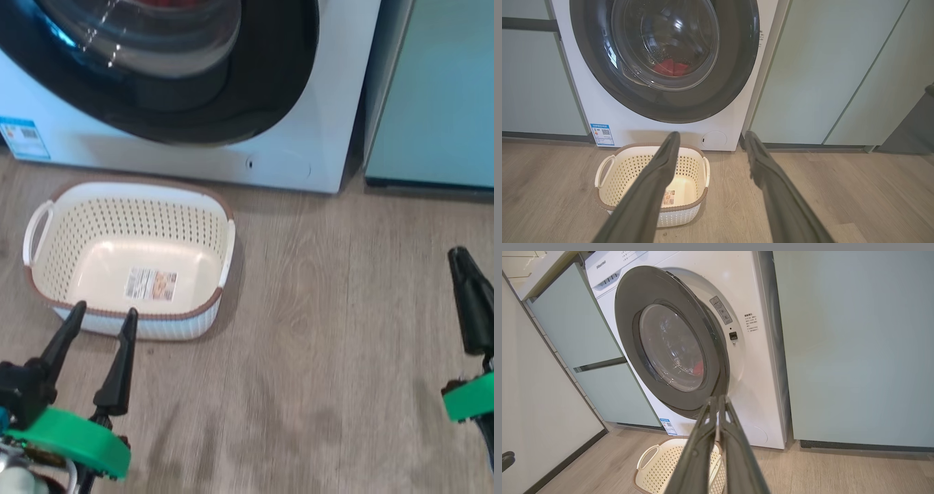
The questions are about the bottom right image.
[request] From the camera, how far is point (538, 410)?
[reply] Close to 89.9 centimeters.
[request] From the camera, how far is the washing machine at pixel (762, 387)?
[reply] Close to 53.2 centimeters.
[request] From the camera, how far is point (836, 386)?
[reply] Close to 45.5 centimeters.
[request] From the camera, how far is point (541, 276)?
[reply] Close to 62.5 centimeters.
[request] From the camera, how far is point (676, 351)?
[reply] Close to 63.9 centimeters.
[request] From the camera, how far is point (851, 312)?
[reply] Close to 36.7 centimeters.
